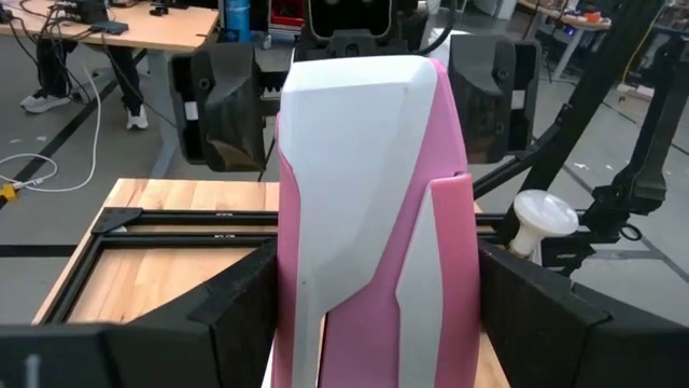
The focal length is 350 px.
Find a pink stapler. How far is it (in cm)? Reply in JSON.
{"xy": [379, 327], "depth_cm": 8.9}
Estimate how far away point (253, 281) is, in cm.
7.7
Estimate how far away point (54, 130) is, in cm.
224.0
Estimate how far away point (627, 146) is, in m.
3.60
